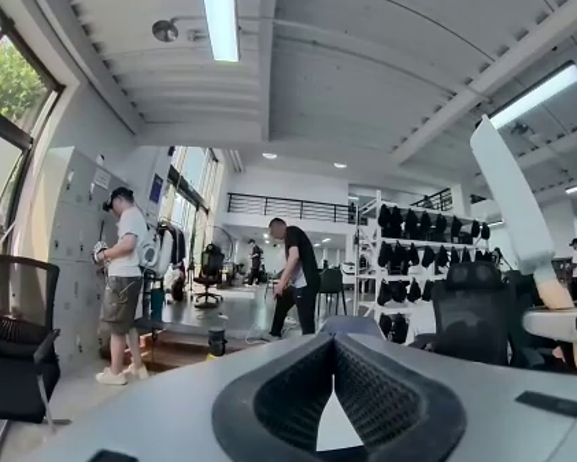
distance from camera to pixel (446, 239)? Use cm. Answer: roughly 228.3 cm
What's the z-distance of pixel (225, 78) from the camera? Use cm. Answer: roughly 185.4 cm
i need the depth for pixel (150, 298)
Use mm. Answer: roughly 2785 mm
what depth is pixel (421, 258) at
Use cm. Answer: roughly 213.8 cm
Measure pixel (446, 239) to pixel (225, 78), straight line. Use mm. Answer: roughly 3273 mm
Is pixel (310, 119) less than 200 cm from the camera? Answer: no
